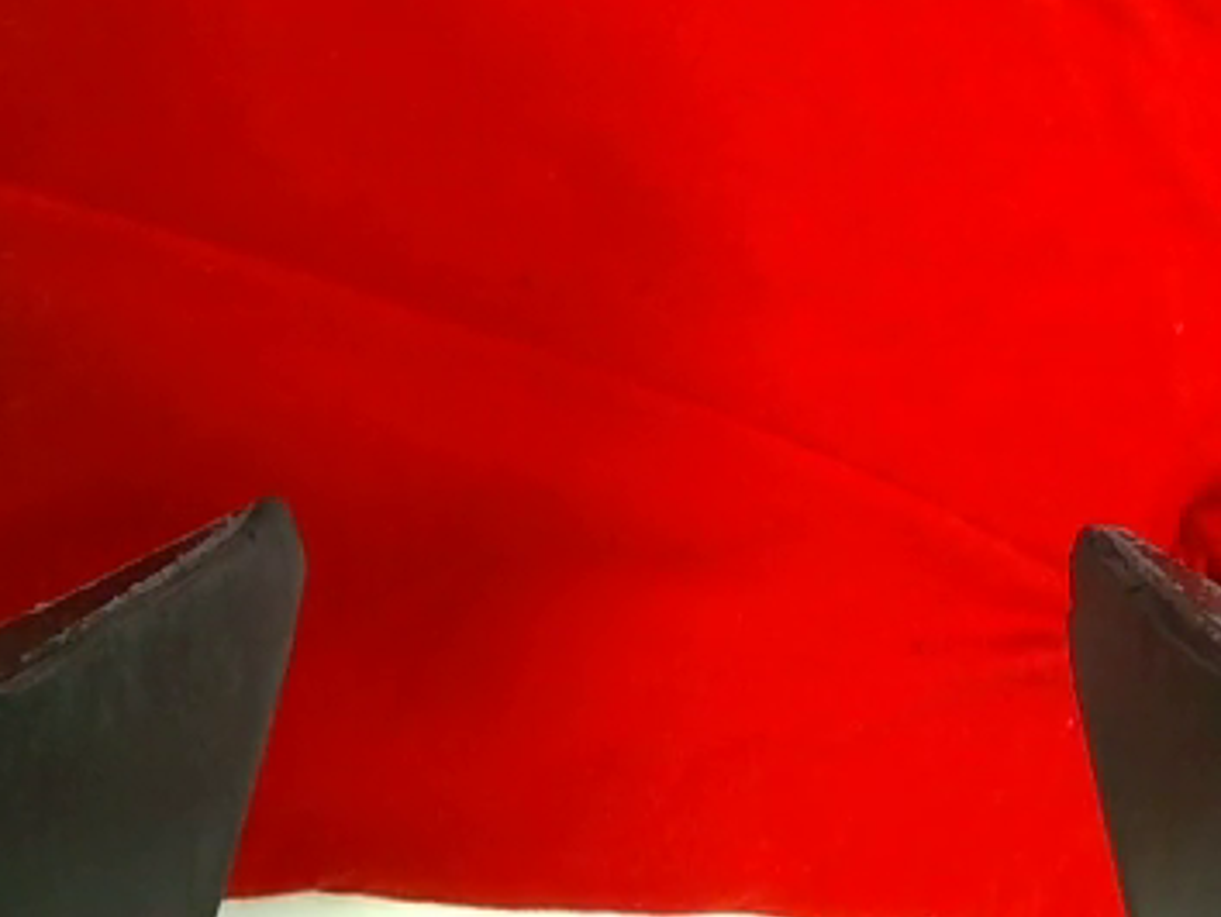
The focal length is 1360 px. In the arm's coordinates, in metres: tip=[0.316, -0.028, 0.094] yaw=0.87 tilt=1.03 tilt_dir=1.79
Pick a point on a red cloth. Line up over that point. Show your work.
Red cloth: at (726, 101)
Going straight down, the gripper lands at: (322, 452)
Offset right in the picture ~ 0.084 m
Offset up in the picture ~ 0.057 m
Picture right, in the arm's axes = (cos(yaw), sin(yaw)) = (cos(0.87), sin(0.87)) = (0.645, 0.764)
Picture up, in the arm's axes = (-sin(yaw), cos(yaw)) = (-0.764, 0.645)
Move = offset right * picture right + offset up * picture up = 0.084 * (0.645, 0.764) + 0.057 * (-0.764, 0.645) = (0.011, 0.101) m
Target = tip + move = (0.316, -0.028) + (0.011, 0.101) = (0.327, 0.073) m
Length of the move = sqrt(0.011**2 + 0.101**2) = 0.102 m
Lined up before moving (within 0.02 m)? 0.102 >= 0.02, so no
